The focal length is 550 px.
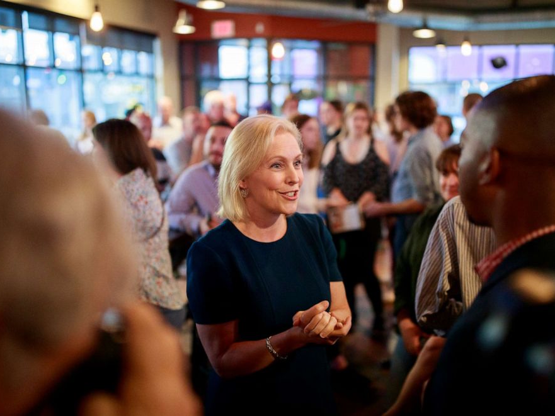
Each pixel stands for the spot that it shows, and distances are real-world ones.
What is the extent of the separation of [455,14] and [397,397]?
10468 millimetres

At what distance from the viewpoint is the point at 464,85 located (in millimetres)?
14813

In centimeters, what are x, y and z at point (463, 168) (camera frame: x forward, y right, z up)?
(106, 36, 8)

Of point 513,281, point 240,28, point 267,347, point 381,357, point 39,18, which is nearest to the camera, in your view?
point 513,281

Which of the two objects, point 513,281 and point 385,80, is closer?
point 513,281

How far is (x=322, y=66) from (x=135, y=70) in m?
4.82

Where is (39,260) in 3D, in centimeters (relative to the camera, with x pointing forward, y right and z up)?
(51, -22, -5)

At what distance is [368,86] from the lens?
14.4 m

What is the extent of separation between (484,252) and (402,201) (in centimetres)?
263

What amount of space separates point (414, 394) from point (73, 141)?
1324 mm

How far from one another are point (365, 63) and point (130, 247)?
14404 mm

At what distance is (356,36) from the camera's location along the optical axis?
14.0m

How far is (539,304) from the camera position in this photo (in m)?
0.77

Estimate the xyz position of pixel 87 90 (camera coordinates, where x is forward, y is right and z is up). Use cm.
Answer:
(1005, -346, 215)

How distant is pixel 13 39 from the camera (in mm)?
8108

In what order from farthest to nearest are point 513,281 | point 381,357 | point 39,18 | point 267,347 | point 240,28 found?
point 240,28
point 39,18
point 381,357
point 267,347
point 513,281

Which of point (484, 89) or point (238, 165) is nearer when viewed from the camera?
point (238, 165)

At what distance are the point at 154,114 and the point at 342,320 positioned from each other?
11.7 metres

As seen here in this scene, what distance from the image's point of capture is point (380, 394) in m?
3.55

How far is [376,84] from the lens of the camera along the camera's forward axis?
1438 cm

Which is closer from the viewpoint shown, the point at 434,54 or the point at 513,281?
the point at 513,281

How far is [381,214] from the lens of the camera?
4.21 meters

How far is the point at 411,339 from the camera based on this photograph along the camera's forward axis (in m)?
2.15
